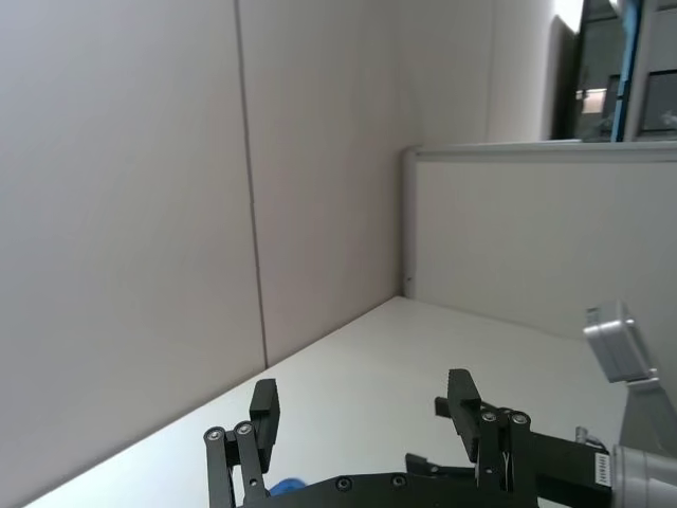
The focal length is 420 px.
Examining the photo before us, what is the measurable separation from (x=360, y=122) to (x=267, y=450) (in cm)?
71.0

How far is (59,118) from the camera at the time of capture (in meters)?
0.418

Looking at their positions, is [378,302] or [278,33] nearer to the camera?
[278,33]

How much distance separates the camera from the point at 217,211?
1.932 feet

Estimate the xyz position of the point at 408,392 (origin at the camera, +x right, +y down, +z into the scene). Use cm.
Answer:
(10.5, 22.2, 64.0)

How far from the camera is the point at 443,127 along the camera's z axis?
105.1cm

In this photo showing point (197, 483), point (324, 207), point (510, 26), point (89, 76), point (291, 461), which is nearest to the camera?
point (89, 76)

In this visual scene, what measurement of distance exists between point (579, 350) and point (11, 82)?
0.883 meters

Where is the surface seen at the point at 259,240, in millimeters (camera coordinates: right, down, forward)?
(-128, -12, 662)

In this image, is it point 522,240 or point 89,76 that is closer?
point 89,76

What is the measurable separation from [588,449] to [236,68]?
1.897ft

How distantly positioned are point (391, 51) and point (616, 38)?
261.2cm

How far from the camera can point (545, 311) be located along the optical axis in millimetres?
807

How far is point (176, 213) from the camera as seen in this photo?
53.9 centimetres

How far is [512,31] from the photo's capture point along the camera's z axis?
127.0 centimetres

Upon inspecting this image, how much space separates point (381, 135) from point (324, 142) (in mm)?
174

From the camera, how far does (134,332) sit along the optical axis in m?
0.522

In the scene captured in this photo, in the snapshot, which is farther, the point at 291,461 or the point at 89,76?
the point at 291,461

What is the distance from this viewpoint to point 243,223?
2.071ft

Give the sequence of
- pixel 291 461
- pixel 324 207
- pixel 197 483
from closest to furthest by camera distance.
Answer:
1. pixel 197 483
2. pixel 291 461
3. pixel 324 207

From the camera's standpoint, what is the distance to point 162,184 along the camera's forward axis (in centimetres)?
51.8

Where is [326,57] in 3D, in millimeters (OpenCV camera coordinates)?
(-24, -318, 694)

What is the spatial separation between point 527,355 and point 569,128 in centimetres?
158.7
